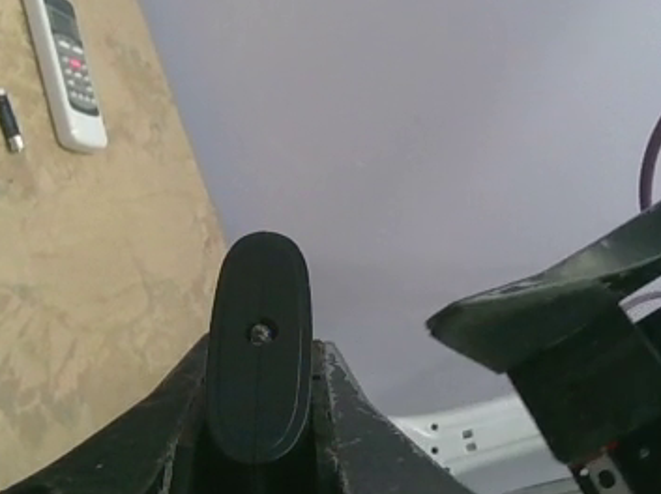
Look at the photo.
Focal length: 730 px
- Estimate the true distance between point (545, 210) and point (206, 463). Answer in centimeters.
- approximately 75.9 centimeters
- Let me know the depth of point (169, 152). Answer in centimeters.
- approximately 74.9 centimeters
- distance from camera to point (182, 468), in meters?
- approximately 0.081 meters
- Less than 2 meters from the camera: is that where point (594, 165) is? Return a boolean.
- true
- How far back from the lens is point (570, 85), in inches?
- approximately 30.5 inches
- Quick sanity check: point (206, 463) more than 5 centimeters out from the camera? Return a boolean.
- true
